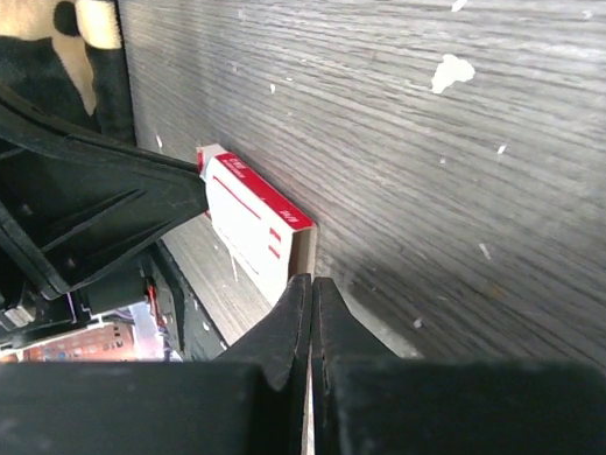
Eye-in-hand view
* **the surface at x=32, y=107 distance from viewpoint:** 199 mm
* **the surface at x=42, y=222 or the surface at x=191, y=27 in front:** The surface at x=42, y=222
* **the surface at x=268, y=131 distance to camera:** 174 mm
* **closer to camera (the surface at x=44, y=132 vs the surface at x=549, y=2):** The surface at x=549, y=2
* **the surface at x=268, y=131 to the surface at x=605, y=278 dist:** 126 mm
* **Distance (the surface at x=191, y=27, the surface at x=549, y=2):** 187 mm
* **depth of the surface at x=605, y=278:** 74 mm
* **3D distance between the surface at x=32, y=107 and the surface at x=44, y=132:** 27 mm
